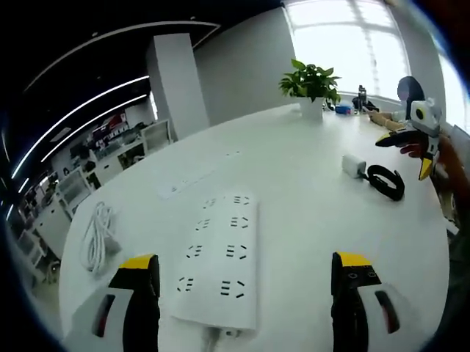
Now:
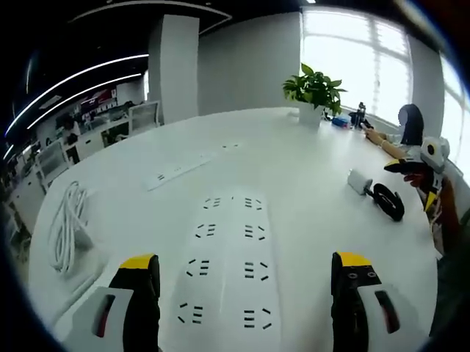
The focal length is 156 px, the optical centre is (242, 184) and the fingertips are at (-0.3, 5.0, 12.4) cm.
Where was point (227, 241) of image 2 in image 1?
[216, 230]
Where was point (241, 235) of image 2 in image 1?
[228, 225]
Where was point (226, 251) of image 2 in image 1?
[215, 238]
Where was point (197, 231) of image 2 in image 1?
[196, 226]
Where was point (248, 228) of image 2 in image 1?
[234, 219]
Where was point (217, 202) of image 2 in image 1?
[212, 202]
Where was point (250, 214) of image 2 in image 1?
[237, 208]
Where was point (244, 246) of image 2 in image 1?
[229, 233]
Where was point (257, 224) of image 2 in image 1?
[242, 215]
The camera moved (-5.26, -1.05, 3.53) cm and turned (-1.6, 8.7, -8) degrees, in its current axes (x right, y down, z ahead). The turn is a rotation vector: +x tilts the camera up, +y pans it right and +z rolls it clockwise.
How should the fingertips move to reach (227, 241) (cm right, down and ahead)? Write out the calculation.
Match in image 1: (216, 230)
Lens distortion: small
With the camera's turn undone = (216, 230) rotated by (1.6, -8.7, 8) degrees = (185, 221)
Disparity in x = 185 - 227 = -42 px
Pixels from centre = 185 - 242 = -57 px
Depth = (focal length · move right - pixels from centre · move ahead) / disparity = (156 · (-5.26) - (-57) · 3.53) / (-42) = (-820.56 - (-201.21)) / (-42) = -619.35 / (-42) = 14.7 cm
Right of the camera ≈ -1.4 cm
Down from the camera ≈ 5.6 cm
Offset = (right, down, depth) - fingertips = (-1.4, 5.6, 14.7) - (-0.3, 5.0, 12.4) = (-1.1, 0.6, 2.3) cm
Would closing now pinch that exact spot? no
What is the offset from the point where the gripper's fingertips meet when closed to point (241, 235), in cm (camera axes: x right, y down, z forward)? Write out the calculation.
Match in image 1: (228, 225)
Lens distortion: small
With the camera's turn undone = (228, 225) rotated by (1.6, -8.7, 8) degrees = (198, 217)
Disparity in x = 198 - 241 = -43 px
Pixels from centre = 198 - 242 = -44 px
Depth = (focal length · move right - pixels from centre · move ahead) / disparity = (156 · (-5.26) - (-44) · 3.53) / (-43) = (-820.56 - (-155.32)) / (-43) = -665.24 / (-43) = 15.5 cm
Right of the camera ≈ 0.0 cm
Down from the camera ≈ 5.2 cm
Offset = (right, down, depth) - fingertips = (0.0, 5.2, 15.5) - (-0.3, 5.0, 12.4) = (0.3, 0.2, 3.1) cm
Would closing now pinch that exact spot? no
